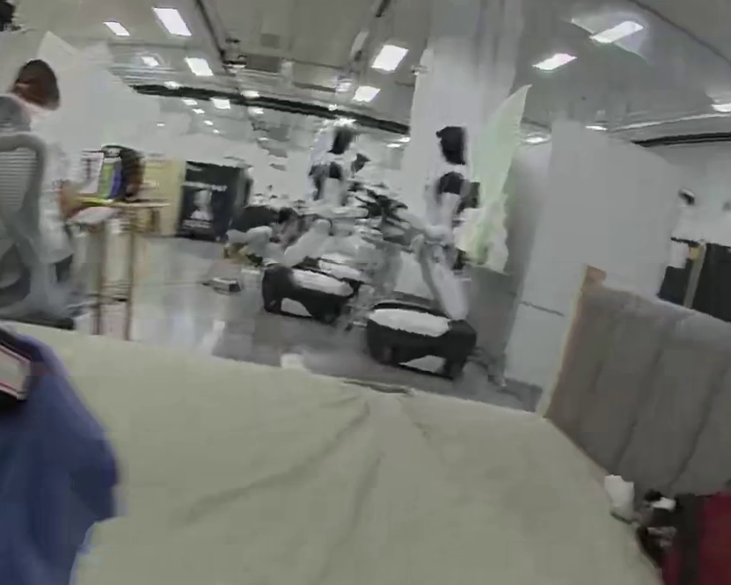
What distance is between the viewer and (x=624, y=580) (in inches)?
21.84

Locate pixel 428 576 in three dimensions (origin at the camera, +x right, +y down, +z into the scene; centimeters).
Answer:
(8.3, 30.2, 48.8)

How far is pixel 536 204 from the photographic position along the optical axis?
10.516 feet

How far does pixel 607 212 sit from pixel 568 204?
306 millimetres

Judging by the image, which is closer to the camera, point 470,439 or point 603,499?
point 603,499

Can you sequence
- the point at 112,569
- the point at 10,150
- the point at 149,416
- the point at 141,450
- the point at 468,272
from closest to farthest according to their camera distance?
the point at 112,569 < the point at 141,450 < the point at 149,416 < the point at 10,150 < the point at 468,272

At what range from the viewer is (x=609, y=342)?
88.4 cm

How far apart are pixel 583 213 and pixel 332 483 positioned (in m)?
3.110

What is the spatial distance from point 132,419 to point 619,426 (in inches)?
31.98

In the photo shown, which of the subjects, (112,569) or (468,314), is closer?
(112,569)

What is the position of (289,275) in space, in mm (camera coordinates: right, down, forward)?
(-579, -133, 3861)

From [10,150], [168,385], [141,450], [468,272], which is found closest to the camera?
[141,450]

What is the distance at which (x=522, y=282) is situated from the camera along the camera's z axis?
3.276 m

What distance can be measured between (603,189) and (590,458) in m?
2.829

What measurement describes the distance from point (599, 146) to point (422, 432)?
117.30 inches

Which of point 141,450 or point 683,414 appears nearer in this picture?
point 141,450

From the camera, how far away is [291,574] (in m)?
0.437

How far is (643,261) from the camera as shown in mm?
3329

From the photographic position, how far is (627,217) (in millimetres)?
3260

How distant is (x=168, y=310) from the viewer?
128.11 inches

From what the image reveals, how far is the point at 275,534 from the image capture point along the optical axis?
493 millimetres

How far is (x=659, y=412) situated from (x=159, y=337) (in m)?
2.541

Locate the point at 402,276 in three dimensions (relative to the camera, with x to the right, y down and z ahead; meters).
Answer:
(0.246, -0.107, 3.338)
